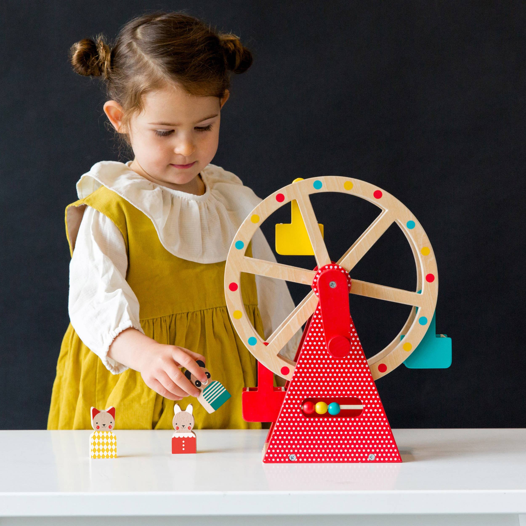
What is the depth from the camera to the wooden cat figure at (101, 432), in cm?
199.8
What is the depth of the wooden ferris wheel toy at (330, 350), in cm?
198.4
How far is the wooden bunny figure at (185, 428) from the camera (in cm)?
201.5
